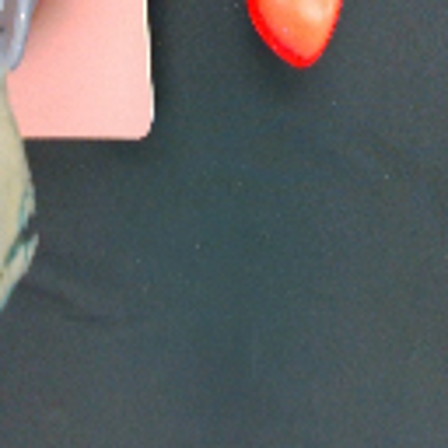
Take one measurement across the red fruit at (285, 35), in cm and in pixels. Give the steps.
Physical size ≈ 4.0 cm
Endpoints: (260, 35), (330, 35)
Apparent size = 330 − 260 = 70 px
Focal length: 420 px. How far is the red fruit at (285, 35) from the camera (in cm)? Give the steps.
Distance = focal length × physical size / apparent size = 420 × 4.0 / 70 = 24.0 cm
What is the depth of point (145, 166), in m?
0.315
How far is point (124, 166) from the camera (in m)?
0.315
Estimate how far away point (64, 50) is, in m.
0.262
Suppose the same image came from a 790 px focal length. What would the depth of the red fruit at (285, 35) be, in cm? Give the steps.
Distance = focal length × physical size / apparent size = 790 × 4.0 / 70 = 45.1 cm
